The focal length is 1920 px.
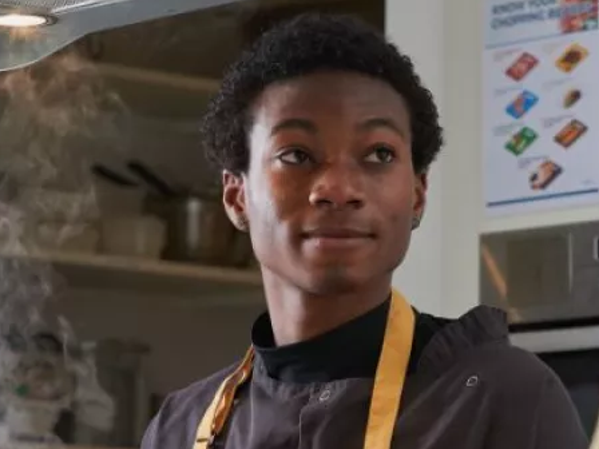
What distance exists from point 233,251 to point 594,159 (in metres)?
1.25

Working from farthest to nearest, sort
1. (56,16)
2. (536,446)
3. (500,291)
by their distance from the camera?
(500,291) → (536,446) → (56,16)

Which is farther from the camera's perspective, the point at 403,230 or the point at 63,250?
the point at 63,250

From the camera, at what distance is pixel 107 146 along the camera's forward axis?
3675 mm

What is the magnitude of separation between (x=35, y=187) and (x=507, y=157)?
1.05 m

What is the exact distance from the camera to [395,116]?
160 cm

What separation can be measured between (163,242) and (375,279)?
6.92 ft

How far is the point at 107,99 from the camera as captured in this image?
143 inches

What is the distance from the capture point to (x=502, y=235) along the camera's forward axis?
2.74m

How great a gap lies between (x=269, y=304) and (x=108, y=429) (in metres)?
1.97

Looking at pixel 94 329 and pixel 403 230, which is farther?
pixel 94 329

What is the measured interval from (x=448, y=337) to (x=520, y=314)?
3.73ft

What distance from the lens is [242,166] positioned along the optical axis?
169cm

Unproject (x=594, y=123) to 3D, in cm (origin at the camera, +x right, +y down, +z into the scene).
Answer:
(41, -14, 264)

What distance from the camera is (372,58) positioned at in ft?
5.32

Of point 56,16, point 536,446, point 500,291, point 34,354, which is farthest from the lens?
point 34,354

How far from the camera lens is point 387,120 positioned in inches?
62.6

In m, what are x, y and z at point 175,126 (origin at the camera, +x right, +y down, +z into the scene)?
(-0.25, -0.20, 3.86)

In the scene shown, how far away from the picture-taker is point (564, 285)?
8.77 ft

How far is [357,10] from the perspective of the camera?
3763 millimetres

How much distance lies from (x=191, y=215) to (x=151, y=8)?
249 centimetres

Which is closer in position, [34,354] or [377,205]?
[377,205]

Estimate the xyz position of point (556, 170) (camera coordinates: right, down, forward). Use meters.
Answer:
(0.36, -0.08, 2.68)
